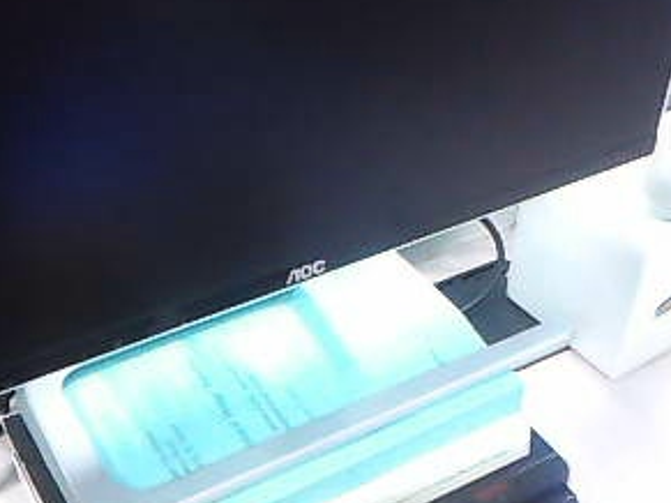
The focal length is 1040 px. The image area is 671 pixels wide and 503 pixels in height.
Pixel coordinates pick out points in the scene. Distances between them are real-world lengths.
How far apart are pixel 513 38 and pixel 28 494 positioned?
41.4cm

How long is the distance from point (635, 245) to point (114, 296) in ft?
1.212

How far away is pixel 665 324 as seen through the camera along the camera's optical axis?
0.764 meters

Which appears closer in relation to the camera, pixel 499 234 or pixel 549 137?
pixel 549 137

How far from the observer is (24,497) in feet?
2.202

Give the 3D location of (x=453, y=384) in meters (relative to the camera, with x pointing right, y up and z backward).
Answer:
(0.070, -0.078, -0.616)

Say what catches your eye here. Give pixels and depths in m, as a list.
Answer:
- monitor (139, 31): 0.428 m

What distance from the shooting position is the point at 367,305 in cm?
67.5

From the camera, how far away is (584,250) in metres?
0.744

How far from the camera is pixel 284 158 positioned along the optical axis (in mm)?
507

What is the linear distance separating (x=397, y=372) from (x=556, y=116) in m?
0.177

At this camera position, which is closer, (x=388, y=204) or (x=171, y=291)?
(x=171, y=291)

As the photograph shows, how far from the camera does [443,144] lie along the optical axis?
0.563 metres

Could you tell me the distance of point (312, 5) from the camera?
0.467 meters

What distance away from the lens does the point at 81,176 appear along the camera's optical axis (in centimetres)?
45.1

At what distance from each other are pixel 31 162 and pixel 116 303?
0.092 meters

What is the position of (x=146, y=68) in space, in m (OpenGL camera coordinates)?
(-0.079, 0.077, -0.439)

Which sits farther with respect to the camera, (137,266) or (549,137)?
(549,137)
